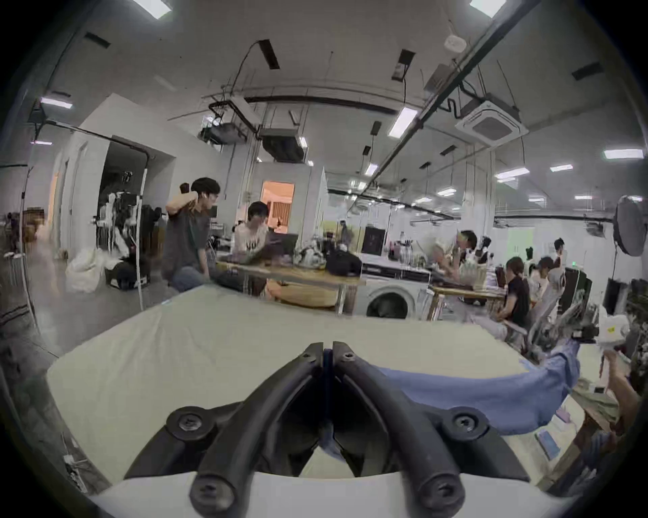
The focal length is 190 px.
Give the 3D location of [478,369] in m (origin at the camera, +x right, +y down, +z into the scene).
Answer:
(0.694, 0.493, 0.585)

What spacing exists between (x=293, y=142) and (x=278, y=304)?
16.002 ft

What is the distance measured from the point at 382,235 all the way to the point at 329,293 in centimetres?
677.0

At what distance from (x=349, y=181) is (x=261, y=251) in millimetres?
7602

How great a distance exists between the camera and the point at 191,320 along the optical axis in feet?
2.239

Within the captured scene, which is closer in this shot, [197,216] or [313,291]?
[197,216]

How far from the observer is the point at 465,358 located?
0.683 metres

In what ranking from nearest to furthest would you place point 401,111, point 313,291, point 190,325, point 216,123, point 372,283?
point 190,325 < point 372,283 < point 313,291 < point 401,111 < point 216,123

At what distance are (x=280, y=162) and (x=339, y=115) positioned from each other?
8.786 ft

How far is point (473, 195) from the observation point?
5.011m

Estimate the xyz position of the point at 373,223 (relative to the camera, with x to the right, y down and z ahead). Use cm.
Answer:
(210.4, -156.5, 795.5)

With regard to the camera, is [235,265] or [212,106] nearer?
[235,265]

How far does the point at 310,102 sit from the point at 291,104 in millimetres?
2939

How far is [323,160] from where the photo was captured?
758.2cm

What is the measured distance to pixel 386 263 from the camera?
1.512 metres

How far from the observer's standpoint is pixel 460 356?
0.700 meters

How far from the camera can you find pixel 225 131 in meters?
4.001

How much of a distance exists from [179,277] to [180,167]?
4066 millimetres

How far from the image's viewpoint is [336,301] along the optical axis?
1.501 meters

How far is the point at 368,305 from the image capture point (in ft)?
4.726

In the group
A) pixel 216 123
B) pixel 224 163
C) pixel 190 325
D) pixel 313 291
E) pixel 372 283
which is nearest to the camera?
pixel 190 325

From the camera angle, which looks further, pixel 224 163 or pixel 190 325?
pixel 224 163

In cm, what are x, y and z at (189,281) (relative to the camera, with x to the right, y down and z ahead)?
(-95.4, 15.5, 114.5)
